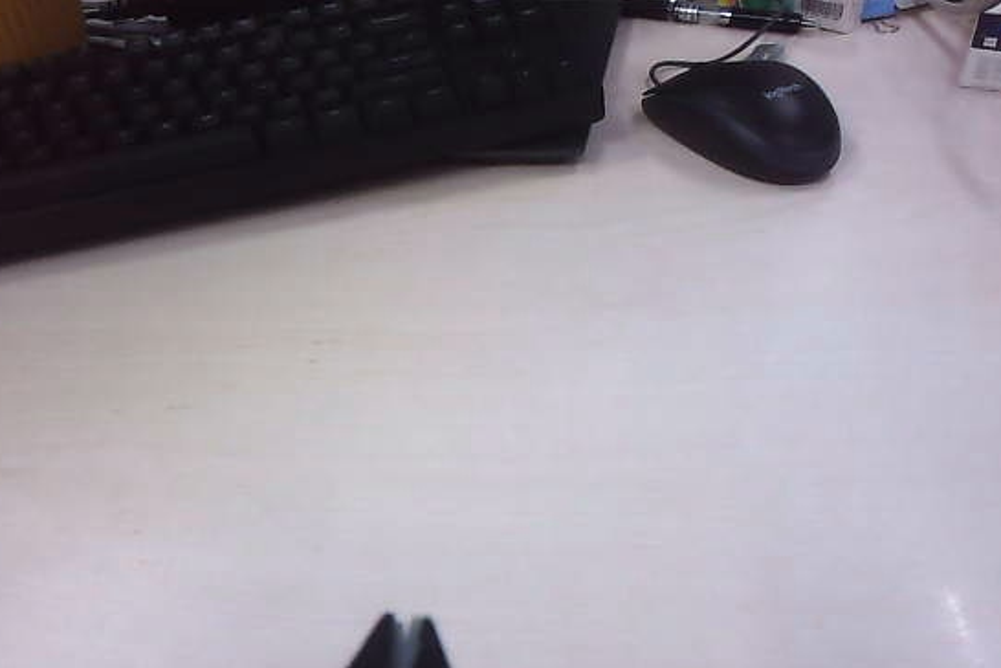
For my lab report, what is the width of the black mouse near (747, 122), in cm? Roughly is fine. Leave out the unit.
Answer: 6
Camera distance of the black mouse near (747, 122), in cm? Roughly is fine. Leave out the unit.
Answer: 38
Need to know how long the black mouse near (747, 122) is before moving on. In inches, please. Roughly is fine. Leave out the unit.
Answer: 4
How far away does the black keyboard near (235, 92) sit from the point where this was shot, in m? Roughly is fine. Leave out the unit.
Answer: 0.41
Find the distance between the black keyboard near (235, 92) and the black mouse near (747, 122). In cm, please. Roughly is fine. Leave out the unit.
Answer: 25
